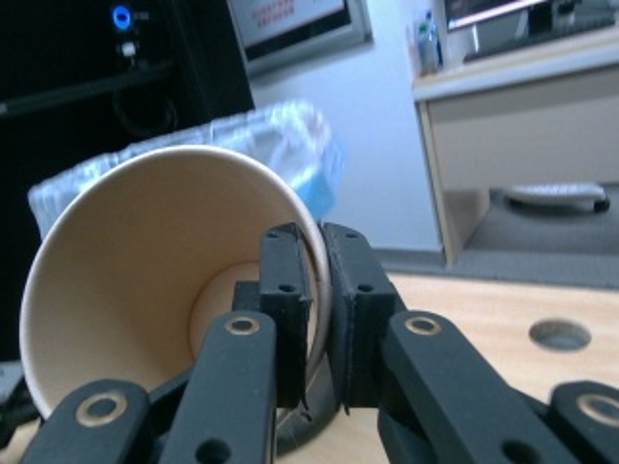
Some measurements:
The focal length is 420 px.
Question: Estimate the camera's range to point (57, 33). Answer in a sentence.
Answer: The camera sees point (57, 33) at a depth of 4.2 feet.

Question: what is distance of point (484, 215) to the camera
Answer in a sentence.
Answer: The depth of point (484, 215) is 6.7 feet.

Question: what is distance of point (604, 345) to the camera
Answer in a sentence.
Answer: Seen from the camera, point (604, 345) lies at a depth of 1.3 feet.

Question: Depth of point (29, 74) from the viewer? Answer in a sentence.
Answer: Point (29, 74) has a depth from the camera of 4.0 feet.

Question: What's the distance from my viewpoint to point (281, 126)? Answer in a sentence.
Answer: The range from the camera to point (281, 126) is 0.9 feet.

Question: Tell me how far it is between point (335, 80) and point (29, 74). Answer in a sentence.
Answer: The segment joining point (335, 80) and point (29, 74) has a length of 3.4 feet.

